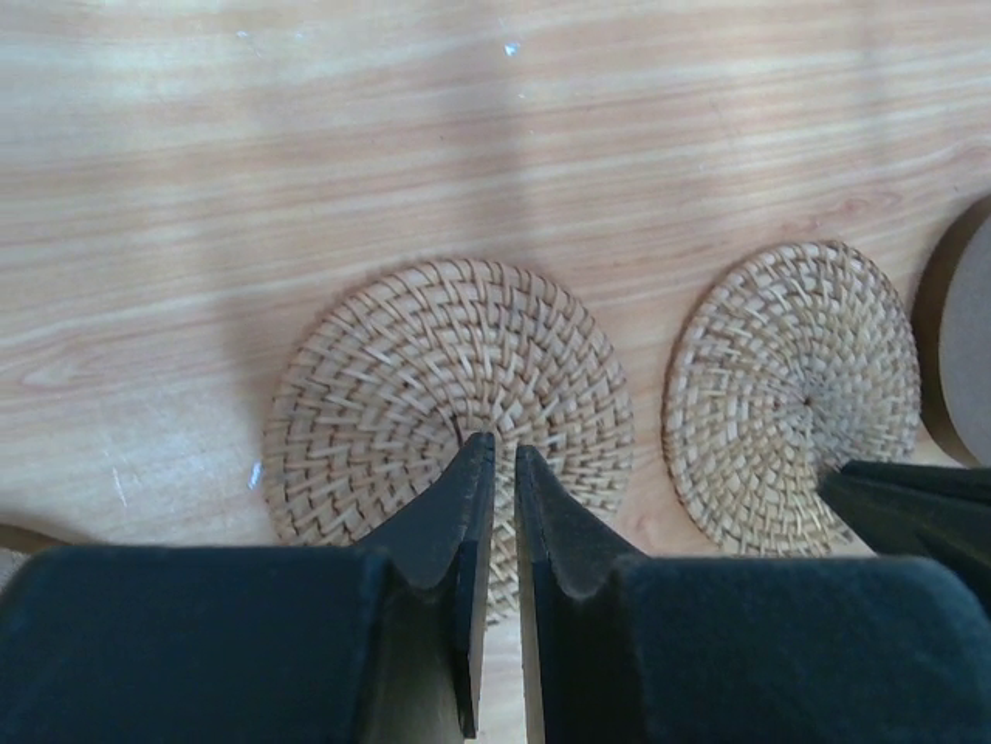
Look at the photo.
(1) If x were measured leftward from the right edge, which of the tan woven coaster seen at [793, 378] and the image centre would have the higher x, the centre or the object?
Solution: the centre
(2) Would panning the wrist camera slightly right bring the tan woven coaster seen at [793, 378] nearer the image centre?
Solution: yes
